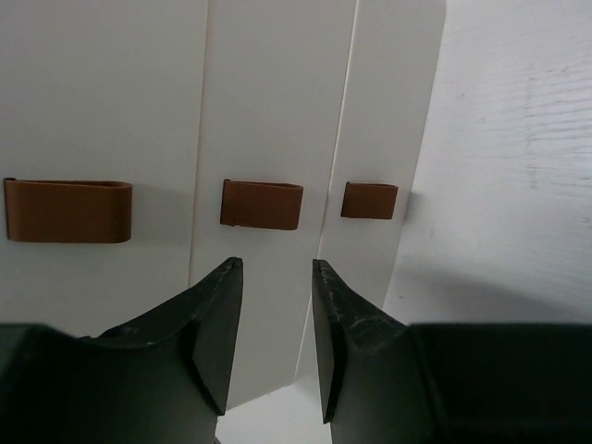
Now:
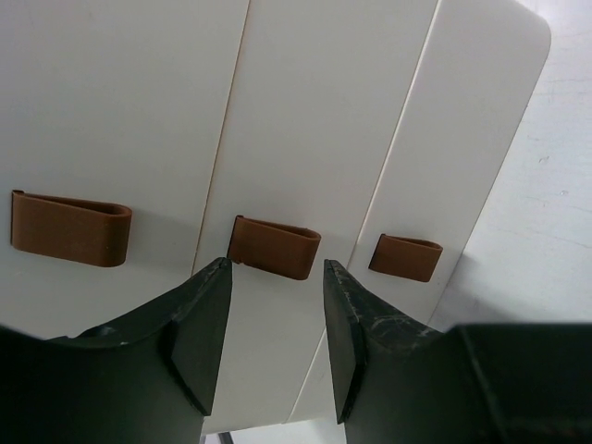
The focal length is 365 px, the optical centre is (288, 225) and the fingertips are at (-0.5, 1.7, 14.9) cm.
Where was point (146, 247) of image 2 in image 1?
[147, 221]
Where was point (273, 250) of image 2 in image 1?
[263, 206]
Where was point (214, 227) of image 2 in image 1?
[205, 193]
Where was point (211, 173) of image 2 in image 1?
[197, 141]
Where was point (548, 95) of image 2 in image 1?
[452, 45]
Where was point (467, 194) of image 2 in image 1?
[407, 137]
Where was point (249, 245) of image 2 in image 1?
[240, 206]
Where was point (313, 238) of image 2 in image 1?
[297, 187]
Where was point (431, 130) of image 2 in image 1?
[372, 84]
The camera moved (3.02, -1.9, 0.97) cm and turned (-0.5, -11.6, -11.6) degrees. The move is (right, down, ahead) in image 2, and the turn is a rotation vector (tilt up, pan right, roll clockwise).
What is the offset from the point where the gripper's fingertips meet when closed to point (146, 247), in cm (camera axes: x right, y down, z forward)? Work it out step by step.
In image 1: (147, 221)
Lens distortion: small
Corrected for the turn = (147, 221) rotated by (0.5, 11.6, 11.6) degrees = (230, 199)
Disparity in x = 230 - 146 = 84 px
Pixels from centre = 230 - 288 = -58 px
Depth = (focal length × move right - pixels from centre × move ahead) / disparity = (365 × 3.02 - (-58) × 0.97) / 84 = (1102.3 - (-56.26)) / 84 = 1158.56 / 84 = 13.8 cm
Right of the camera = (x - centre x) × depth / focal length = (146 - 288) × 13.8 / 365 = -5.4 cm
Down from the camera = (y - centre y) × depth / focal length = (247 - 225) × 13.8 / 365 = 0.8 cm
From the fingertips = (right, down, depth) - fingertips = (-5.4, 0.8, 13.8) - (-0.5, 1.7, 14.9) = (-4.9, -0.9, -1.1) cm
Between the fingers? maybe
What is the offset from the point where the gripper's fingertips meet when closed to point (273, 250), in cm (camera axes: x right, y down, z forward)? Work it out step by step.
In image 1: (263, 206)
Lens distortion: small
Corrected for the turn = (263, 206) rotated by (0.5, 11.6, 11.6) degrees = (341, 205)
Disparity in x = 341 - 273 = 68 px
Pixels from centre = 341 - 288 = 53 px
Depth = (focal length × move right - pixels from centre × move ahead) / disparity = (365 × 3.02 - 53 × 0.97) / 68 = (1102.3 - 51.41) / 68 = 1050.89 / 68 = 15.5 cm
Right of the camera = (x - centre x) × depth / focal length = (273 - 288) × 15.5 / 365 = -0.6 cm
Down from the camera = (y - centre y) × depth / focal length = (250 - 225) × 15.5 / 365 = 1.1 cm
From the fingertips = (right, down, depth) - fingertips = (-0.6, 1.1, 15.5) - (-0.5, 1.7, 14.9) = (-0.1, -0.6, 0.6) cm
Between the fingers? maybe
